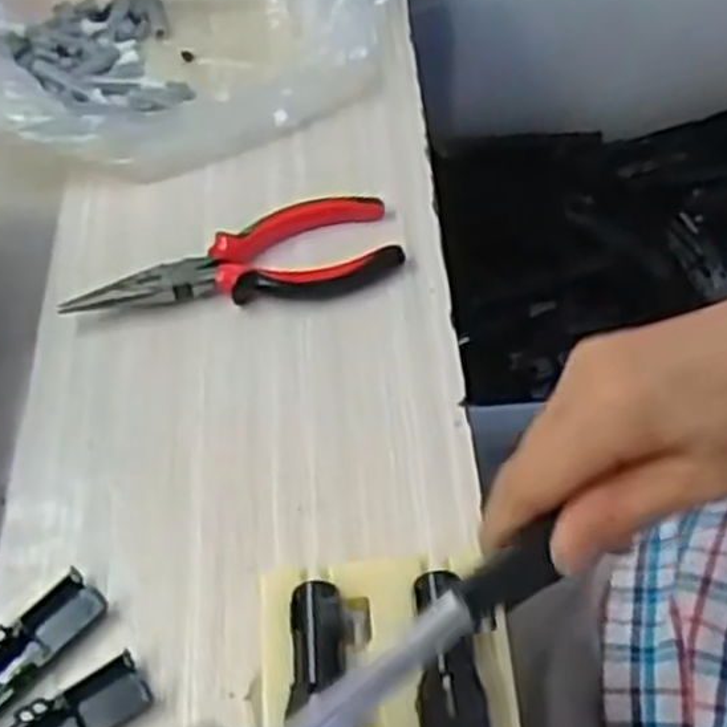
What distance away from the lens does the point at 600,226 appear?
0.79 metres

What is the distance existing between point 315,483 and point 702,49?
526 mm

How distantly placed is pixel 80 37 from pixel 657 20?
41.6 centimetres

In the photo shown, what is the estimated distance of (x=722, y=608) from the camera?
0.43 m

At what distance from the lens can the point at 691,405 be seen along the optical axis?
1.045ft

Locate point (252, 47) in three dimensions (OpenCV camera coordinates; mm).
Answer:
(-65, -185, 596)

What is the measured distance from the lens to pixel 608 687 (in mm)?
437

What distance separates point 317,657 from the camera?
352mm

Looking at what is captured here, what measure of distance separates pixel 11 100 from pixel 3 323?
11.8cm

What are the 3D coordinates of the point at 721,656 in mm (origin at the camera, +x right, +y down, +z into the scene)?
(150, 123, 418)

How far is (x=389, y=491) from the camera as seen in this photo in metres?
0.42

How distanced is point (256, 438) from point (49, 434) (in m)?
0.10

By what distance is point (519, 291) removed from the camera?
2.537 feet

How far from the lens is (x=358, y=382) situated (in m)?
0.46

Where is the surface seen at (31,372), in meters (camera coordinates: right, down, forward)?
(-0.157, 0.005, 0.473)

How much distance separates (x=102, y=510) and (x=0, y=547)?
1.78 inches

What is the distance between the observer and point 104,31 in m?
0.60

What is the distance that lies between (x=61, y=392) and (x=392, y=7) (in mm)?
275
